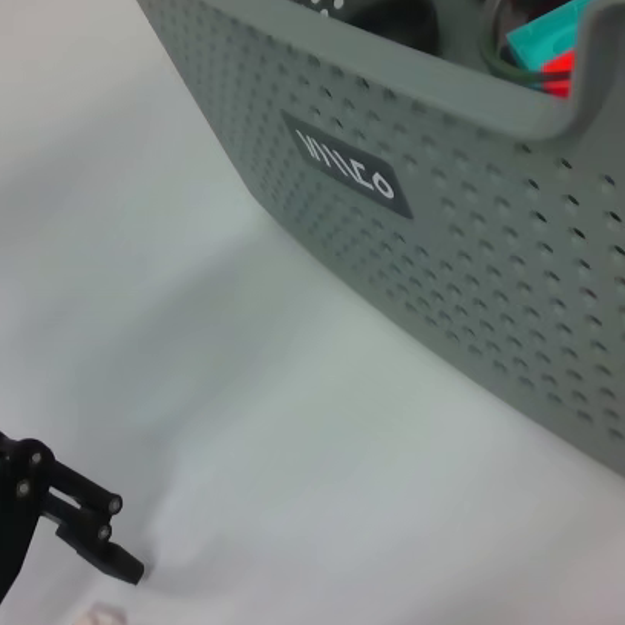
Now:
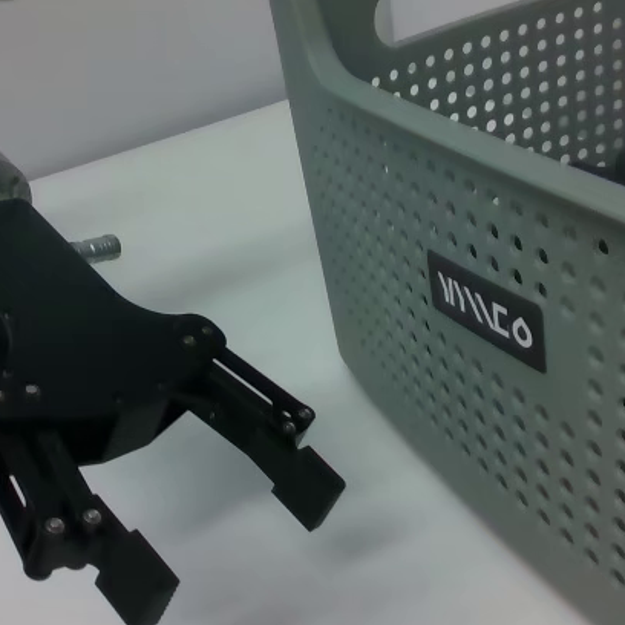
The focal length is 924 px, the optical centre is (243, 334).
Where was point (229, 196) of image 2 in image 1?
[101, 31]
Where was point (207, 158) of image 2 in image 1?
out of view
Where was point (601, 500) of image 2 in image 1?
[492, 321]
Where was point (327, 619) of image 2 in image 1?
[286, 468]
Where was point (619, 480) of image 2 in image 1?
[501, 305]
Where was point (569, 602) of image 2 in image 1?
[495, 397]
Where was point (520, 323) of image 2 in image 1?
[378, 178]
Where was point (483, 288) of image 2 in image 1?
[337, 146]
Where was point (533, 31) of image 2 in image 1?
out of view
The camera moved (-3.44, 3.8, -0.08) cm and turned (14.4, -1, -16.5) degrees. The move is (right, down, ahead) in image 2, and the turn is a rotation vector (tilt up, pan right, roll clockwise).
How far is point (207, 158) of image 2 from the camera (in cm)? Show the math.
Same point in image 1: out of view, so can't triangulate
Depth by eye ≈ 72.5 cm
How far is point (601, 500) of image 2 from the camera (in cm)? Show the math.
Same point in image 1: (492, 321)
Lens distortion: small
Corrected for the turn = (492, 321) rotated by (-14.4, 1, 16.5) degrees = (478, 633)
Shift in y = 633 - 500 = 133 px
Pixels from centre = 633 - 334 = 299 px
Depth = (focal length · move down - pixels from centre · move ahead) / shift = (924 · 3.8 - 299 · (-0.08)) / 133 = (3511.2 - (-23.92)) / 133 = 3535.12 / 133 = 26.6 cm
